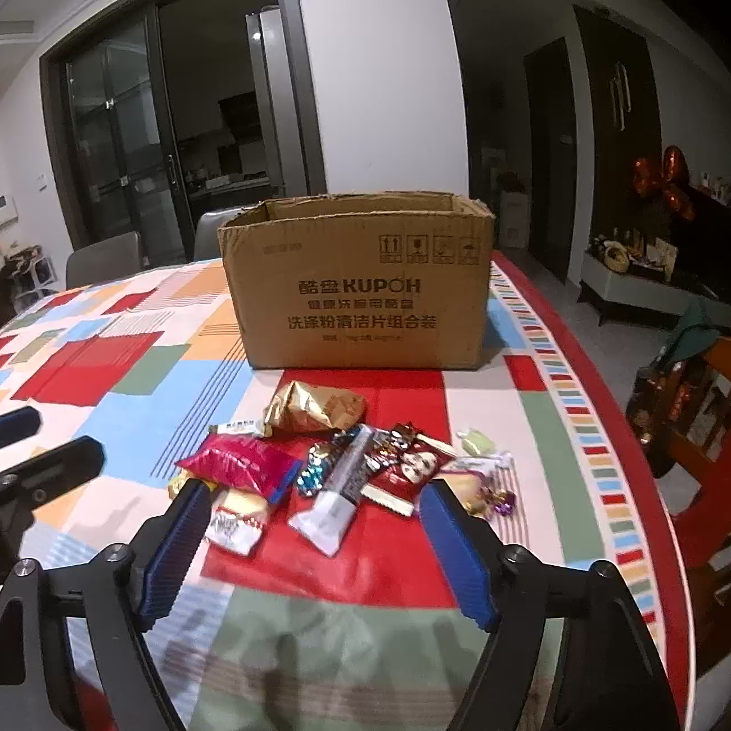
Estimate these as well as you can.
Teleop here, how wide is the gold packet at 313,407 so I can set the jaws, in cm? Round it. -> 4 centimeters.
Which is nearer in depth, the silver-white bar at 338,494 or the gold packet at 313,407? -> The silver-white bar.
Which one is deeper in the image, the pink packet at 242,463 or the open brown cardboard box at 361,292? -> The open brown cardboard box.
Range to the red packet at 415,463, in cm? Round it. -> 22 centimeters.
